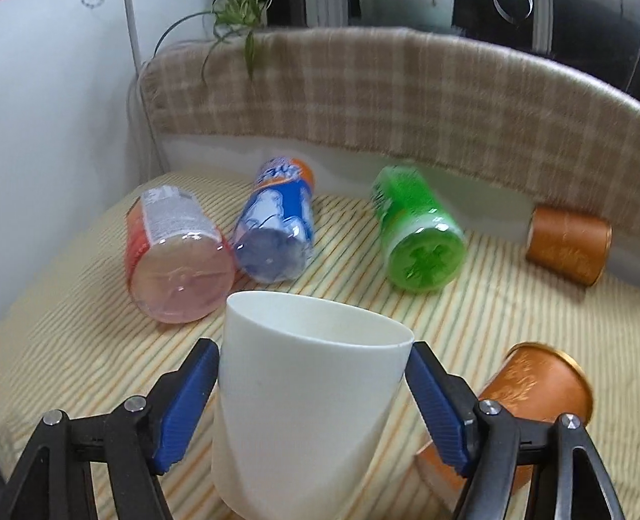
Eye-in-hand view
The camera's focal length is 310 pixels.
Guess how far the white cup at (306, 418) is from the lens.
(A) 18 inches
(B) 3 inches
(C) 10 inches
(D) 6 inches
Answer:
(B)
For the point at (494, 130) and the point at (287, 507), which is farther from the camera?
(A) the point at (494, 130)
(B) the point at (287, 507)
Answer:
(A)
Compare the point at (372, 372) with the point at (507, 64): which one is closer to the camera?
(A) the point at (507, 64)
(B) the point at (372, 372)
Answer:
(B)
